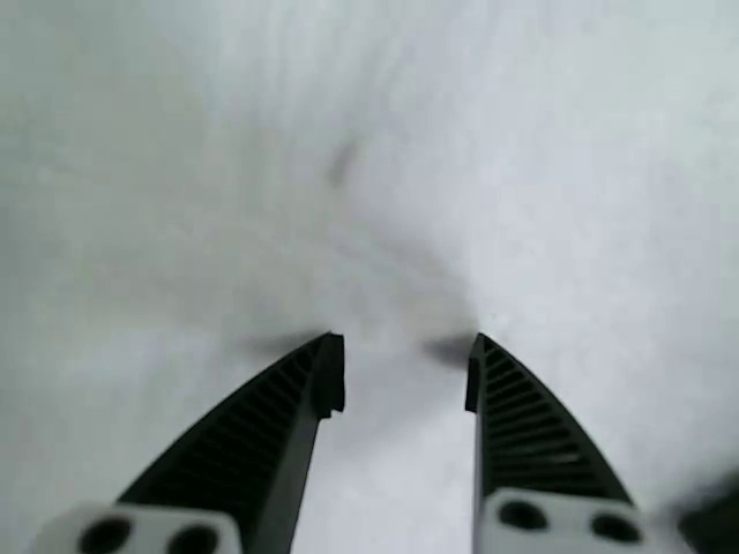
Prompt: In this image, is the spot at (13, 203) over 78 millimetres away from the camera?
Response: yes

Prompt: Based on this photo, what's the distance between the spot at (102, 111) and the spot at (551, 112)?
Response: 92 millimetres

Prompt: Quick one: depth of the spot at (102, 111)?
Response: 107 millimetres

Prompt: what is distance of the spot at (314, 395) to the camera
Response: 108 millimetres

